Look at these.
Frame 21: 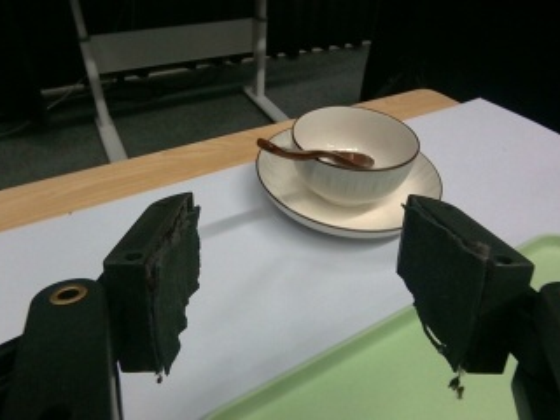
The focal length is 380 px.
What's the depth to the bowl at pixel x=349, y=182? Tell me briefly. It's 319 millimetres away.
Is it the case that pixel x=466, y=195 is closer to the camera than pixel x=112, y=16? Yes
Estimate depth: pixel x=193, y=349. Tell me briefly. Roughly 258 millimetres.
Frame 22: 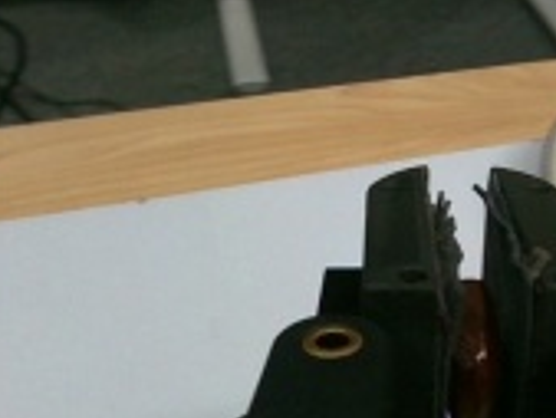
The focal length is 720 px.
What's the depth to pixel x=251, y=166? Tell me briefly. I'd say 384 millimetres.
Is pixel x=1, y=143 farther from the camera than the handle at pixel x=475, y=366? Yes
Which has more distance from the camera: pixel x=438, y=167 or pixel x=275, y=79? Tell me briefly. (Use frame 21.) Pixel x=275, y=79 is further away.
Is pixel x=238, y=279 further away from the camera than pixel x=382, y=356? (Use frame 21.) Yes
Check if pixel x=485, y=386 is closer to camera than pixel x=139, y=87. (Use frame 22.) Yes
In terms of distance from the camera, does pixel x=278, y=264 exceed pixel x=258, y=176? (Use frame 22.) No
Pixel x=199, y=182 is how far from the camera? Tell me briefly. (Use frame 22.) Pixel x=199, y=182 sits about 377 millimetres away.
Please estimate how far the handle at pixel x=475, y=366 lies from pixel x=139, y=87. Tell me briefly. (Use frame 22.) Roughly 1484 millimetres.
